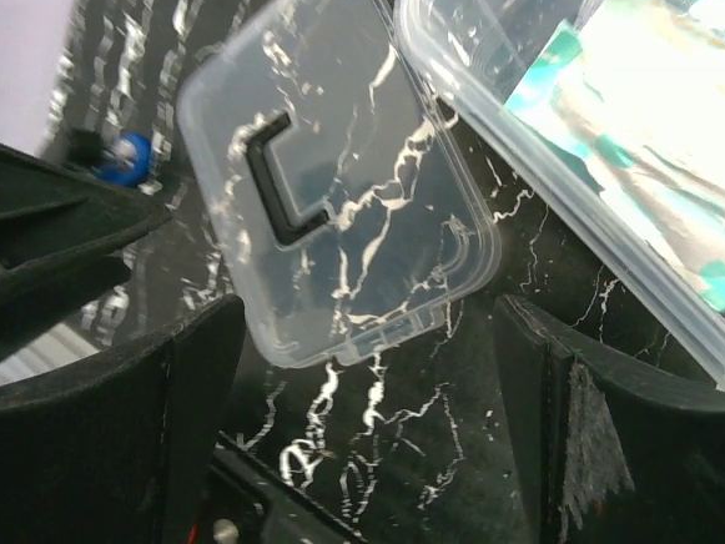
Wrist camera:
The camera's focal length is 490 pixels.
From the tips of the fingers, how far forward along the approach axis is the black handle at (288, 232)?
1: 138 mm
2: 237 mm
Answer: 1
Is the black handle at (288, 232) on the gripper's right or left side?
1: left
2: right
Answer: 1
